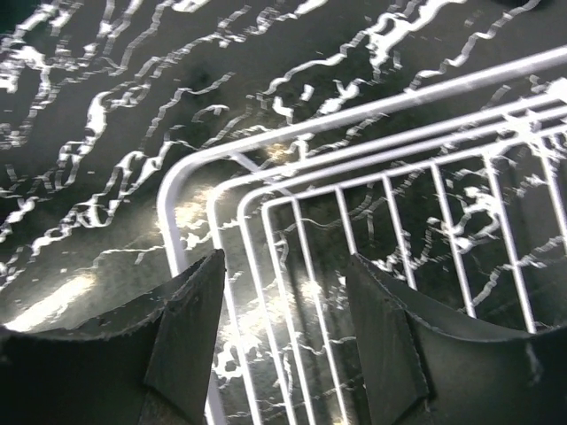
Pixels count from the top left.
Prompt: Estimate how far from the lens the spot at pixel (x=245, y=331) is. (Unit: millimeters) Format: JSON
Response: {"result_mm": 257}

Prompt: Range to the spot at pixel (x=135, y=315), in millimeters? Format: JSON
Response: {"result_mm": 81}

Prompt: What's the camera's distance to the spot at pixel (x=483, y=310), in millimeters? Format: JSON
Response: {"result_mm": 225}

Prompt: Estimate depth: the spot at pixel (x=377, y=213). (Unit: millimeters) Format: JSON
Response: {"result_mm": 236}

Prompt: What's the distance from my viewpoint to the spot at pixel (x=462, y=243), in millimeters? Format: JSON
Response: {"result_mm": 226}

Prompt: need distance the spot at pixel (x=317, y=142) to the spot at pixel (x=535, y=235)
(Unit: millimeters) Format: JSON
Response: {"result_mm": 152}

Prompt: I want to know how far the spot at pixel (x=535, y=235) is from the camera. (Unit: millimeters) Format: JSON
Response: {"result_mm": 218}

